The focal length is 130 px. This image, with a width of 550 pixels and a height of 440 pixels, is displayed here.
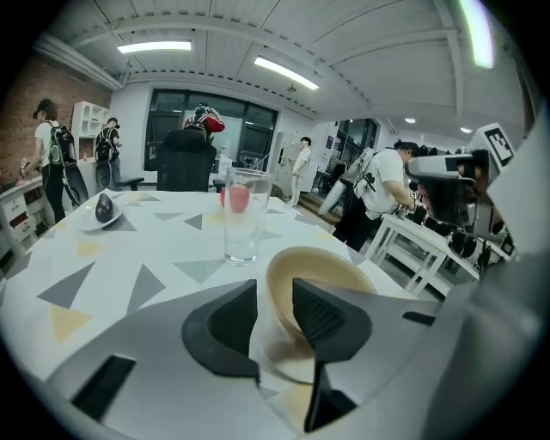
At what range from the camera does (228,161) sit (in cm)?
293.9

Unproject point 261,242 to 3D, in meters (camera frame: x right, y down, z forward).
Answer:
(-0.024, 0.050, 0.250)

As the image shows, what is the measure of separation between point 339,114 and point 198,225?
442.6cm

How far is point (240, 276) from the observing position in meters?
0.17

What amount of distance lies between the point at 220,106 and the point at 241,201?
4208mm

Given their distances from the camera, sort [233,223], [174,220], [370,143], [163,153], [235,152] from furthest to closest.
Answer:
[370,143]
[235,152]
[163,153]
[174,220]
[233,223]

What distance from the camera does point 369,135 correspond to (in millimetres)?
5450

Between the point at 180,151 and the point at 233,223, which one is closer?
the point at 233,223

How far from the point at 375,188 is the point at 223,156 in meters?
3.10

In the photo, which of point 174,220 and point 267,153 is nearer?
point 174,220

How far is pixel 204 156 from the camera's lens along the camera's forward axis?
3.115 ft

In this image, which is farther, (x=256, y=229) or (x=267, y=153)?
(x=267, y=153)

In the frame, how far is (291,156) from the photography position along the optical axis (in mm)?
3440

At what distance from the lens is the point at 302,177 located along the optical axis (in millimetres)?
2885

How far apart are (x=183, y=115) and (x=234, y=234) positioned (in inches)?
164.11

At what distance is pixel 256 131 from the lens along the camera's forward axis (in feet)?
11.43

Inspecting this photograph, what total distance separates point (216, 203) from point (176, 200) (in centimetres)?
12.6

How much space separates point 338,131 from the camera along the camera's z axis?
14.835ft

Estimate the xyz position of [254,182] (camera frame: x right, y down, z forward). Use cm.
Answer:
(-2.1, -3.8, 14.0)

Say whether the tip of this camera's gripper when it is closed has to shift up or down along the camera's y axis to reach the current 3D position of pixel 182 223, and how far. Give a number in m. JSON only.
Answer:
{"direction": "up", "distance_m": 0.039}

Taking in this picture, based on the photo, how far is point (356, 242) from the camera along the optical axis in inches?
42.77

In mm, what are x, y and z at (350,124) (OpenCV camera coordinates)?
(3461, -4229, 4629)

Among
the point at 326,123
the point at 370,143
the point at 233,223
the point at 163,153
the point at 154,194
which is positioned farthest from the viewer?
the point at 370,143

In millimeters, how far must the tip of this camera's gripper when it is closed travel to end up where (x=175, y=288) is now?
130

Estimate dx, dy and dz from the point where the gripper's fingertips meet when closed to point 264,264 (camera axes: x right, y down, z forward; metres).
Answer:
(-0.023, 0.021, 0.088)

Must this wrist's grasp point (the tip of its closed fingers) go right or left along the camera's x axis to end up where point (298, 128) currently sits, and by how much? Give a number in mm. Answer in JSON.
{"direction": "right", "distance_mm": 783}
